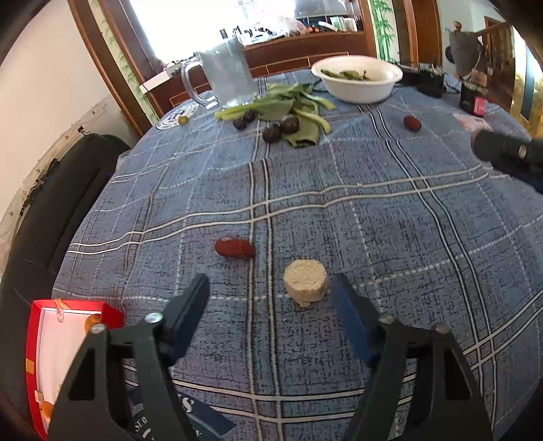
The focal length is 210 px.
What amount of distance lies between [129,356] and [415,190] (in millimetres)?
222

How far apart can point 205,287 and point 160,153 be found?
0.332m

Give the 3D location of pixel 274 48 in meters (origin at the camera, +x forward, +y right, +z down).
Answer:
(0.686, 0.023, -0.778)

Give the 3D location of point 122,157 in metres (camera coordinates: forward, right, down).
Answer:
(0.751, -0.674, -0.302)

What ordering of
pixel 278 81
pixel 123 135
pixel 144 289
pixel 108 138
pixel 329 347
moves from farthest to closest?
pixel 123 135 > pixel 108 138 > pixel 278 81 > pixel 144 289 > pixel 329 347

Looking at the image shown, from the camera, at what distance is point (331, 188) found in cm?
17.4

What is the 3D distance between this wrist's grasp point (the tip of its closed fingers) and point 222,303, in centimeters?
4.1

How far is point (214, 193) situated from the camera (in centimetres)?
21.3

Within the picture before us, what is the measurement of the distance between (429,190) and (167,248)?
0.253m

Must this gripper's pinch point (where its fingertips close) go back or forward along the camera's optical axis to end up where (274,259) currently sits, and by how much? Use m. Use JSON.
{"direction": "forward", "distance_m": 0.020}

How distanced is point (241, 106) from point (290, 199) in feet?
0.760

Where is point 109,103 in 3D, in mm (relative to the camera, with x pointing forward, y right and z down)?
(991, -1169, -877)

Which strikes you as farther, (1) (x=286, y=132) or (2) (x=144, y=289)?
(1) (x=286, y=132)

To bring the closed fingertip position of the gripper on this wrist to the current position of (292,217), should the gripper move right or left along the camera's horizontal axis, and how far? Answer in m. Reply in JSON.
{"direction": "right", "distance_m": 0.019}

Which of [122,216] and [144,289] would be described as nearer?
[144,289]

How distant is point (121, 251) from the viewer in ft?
0.674

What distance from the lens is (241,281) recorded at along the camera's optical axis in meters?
0.149

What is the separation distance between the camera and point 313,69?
0.260m

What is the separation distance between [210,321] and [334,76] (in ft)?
1.150

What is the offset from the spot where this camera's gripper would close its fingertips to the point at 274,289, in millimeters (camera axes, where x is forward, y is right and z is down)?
(6, 4, 10)

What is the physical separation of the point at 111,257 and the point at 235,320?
193mm

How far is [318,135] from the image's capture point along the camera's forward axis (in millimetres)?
225

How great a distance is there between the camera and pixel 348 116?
24.3cm

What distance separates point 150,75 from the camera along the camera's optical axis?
84.9cm

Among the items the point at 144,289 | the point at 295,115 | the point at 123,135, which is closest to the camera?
the point at 144,289

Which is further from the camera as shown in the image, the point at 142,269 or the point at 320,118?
the point at 320,118

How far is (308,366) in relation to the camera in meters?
0.101
